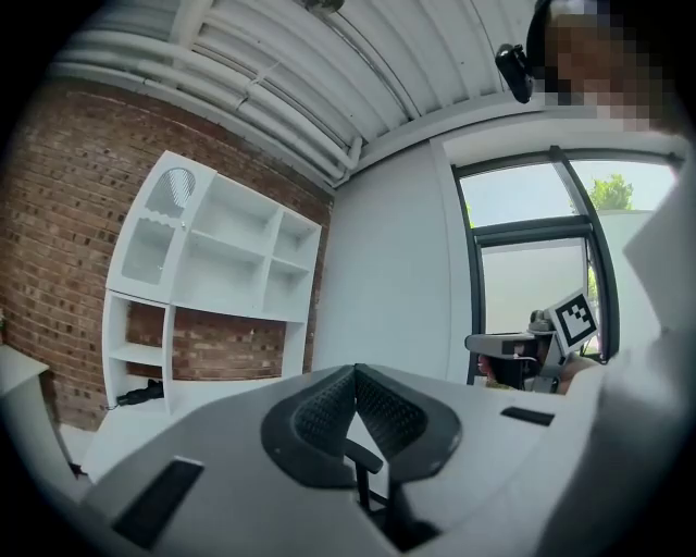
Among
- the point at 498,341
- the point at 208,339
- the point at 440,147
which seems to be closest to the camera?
the point at 498,341

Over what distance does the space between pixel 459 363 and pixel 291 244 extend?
4.085ft

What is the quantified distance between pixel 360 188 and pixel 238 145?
1.092 m

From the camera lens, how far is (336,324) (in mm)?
1201

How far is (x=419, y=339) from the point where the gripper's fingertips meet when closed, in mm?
804

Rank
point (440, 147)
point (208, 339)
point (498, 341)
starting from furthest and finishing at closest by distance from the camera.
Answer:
point (440, 147), point (208, 339), point (498, 341)

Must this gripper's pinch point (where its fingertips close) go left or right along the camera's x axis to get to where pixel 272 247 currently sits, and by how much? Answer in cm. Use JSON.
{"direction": "left", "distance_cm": 42.7}

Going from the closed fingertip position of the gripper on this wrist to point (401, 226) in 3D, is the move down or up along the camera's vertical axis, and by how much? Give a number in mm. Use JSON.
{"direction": "up", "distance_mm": 405}

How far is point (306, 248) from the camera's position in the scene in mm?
1095

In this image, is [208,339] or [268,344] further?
[268,344]

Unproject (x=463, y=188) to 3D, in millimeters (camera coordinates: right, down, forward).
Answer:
(923, -749, 1084)

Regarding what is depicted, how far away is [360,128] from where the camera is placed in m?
1.173

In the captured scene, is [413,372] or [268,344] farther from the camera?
[268,344]

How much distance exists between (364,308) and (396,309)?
227 millimetres

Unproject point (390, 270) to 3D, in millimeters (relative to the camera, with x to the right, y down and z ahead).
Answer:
(251, -61, 1006)

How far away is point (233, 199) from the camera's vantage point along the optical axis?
0.748m

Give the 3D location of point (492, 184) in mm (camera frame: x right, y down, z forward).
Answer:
(1102, -749, 934)

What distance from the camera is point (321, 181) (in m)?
1.463

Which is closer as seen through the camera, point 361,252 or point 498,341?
point 498,341

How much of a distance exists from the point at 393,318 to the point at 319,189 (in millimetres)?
1386

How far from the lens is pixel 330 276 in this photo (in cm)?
138.0

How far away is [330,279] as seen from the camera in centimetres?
137.4

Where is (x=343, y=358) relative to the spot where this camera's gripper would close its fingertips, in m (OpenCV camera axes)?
(-0.062, 0.495, 0.972)

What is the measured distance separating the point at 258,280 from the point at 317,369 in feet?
2.852

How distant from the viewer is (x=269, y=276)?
102.1 centimetres

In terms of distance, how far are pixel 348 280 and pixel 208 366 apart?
1.096m

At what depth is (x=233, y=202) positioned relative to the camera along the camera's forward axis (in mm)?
771
